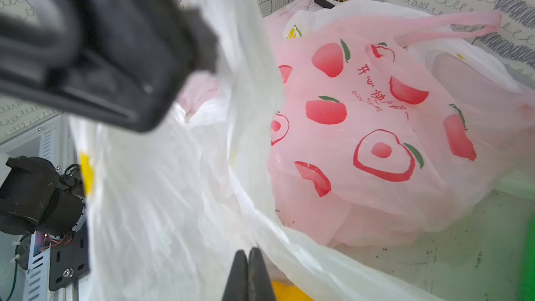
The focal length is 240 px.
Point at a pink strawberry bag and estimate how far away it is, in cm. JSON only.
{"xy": [384, 164], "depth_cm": 26.8}
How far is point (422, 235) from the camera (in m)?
0.295
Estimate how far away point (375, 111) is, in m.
0.301
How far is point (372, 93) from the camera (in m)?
0.346
